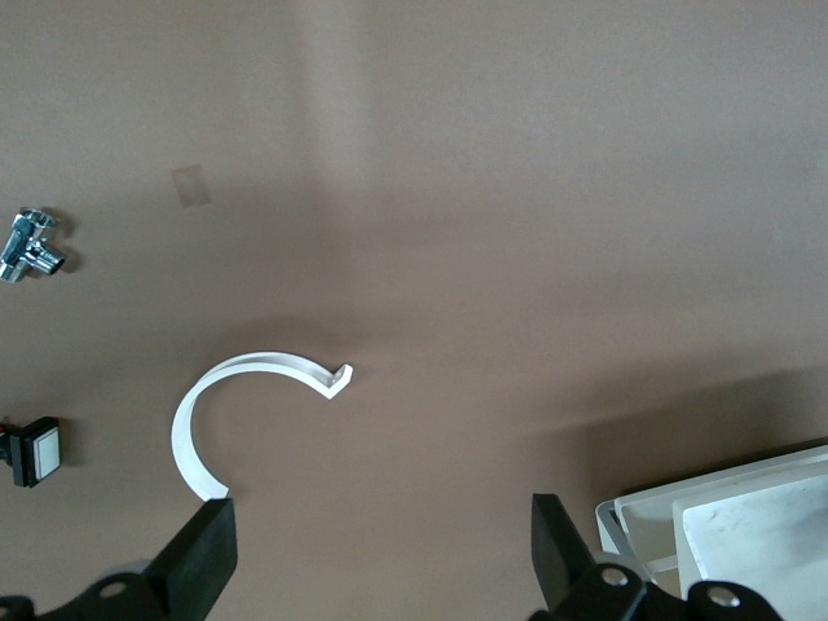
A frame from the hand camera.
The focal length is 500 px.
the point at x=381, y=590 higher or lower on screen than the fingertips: lower
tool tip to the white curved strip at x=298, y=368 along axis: 10in
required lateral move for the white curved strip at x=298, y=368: left
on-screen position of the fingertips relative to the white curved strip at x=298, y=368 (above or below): below
